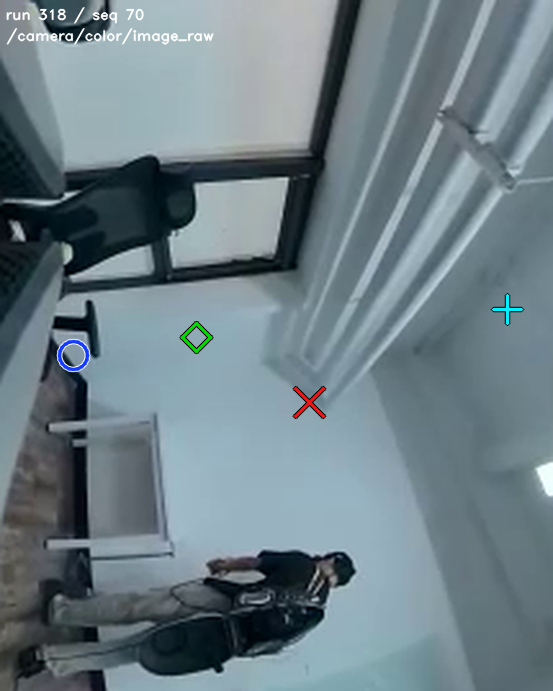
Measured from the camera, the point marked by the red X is 11.1 feet away.
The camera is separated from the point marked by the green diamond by 9.2 feet.
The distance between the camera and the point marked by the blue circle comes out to 9.1 feet.
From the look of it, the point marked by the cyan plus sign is 9.1 feet from the camera.
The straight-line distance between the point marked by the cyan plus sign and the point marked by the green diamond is 7.7 feet.
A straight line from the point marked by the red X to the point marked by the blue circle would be 6.3 feet long.
